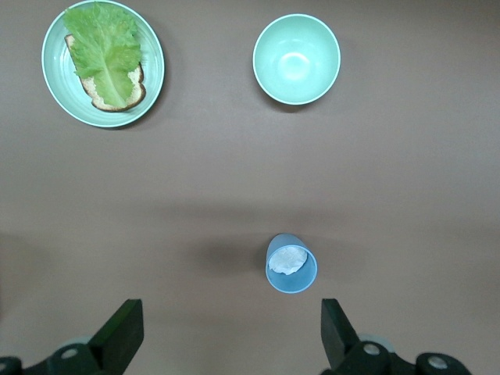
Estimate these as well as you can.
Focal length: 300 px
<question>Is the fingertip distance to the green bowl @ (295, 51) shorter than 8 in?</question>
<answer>No.</answer>
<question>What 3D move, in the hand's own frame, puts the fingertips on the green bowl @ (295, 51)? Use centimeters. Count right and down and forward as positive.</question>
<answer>8.1, -26.1, 35.4</answer>
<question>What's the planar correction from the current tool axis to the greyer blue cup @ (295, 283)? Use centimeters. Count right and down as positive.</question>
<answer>8.3, 12.4</answer>
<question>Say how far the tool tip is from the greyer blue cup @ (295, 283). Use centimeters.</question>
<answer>36.8</answer>
